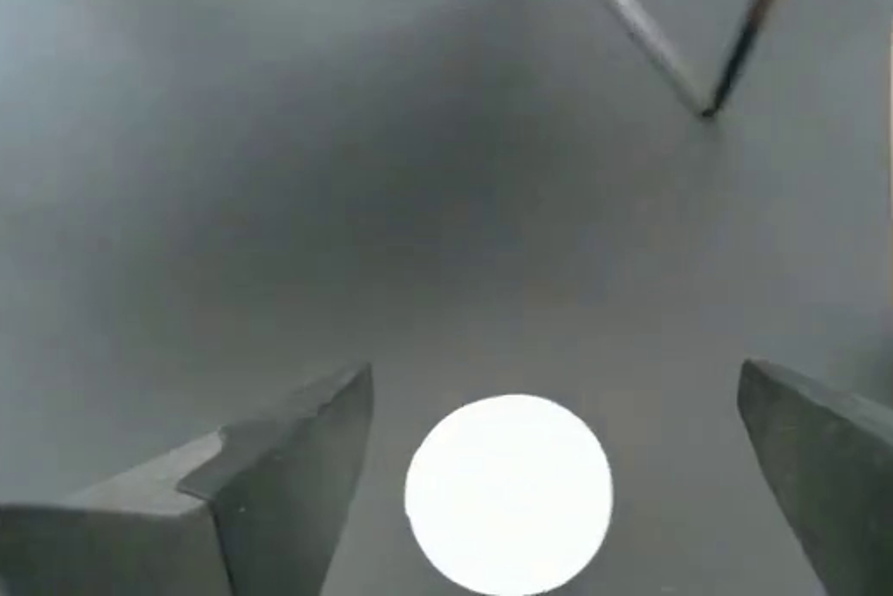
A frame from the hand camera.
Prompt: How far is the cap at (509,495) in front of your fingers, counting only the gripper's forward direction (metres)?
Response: 0.008 metres

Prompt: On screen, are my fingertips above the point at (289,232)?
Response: no

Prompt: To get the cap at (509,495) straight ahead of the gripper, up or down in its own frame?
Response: down

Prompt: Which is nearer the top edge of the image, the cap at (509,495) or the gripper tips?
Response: the gripper tips

